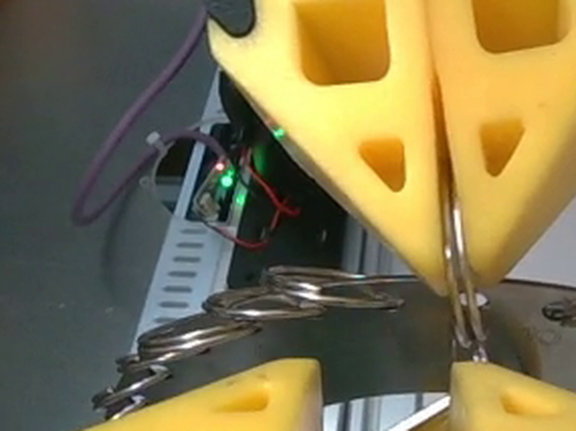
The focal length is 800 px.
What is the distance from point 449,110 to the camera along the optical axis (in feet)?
0.270

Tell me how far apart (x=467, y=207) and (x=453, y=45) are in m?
0.017

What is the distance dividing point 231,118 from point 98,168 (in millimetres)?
101

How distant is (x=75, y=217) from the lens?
55.8 cm

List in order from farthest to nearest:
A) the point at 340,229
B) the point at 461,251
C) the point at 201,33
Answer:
1. the point at 201,33
2. the point at 340,229
3. the point at 461,251

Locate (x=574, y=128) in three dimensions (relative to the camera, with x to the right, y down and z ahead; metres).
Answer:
(0.030, -0.009, 0.080)

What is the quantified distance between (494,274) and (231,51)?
3.8 cm

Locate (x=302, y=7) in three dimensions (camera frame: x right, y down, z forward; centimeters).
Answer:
(0.2, -2.3, 8.6)

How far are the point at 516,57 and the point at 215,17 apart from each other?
34 millimetres

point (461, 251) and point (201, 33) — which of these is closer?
point (461, 251)

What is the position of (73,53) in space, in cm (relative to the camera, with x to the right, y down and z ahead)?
(-17.5, -13.3, 66.3)

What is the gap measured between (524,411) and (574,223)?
1.487ft

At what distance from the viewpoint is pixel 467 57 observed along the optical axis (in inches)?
3.21

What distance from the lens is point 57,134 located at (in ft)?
1.997

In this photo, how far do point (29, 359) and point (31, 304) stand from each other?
38 millimetres

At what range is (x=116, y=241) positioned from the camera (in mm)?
544

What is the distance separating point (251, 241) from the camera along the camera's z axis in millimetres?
520

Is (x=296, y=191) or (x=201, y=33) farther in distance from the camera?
(x=201, y=33)

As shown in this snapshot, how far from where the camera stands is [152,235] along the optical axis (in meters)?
0.543

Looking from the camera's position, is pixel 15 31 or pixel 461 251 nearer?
pixel 461 251

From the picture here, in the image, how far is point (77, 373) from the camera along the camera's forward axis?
491 mm

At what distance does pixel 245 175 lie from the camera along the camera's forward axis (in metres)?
0.543

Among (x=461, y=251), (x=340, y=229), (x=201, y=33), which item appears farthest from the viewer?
(x=201, y=33)
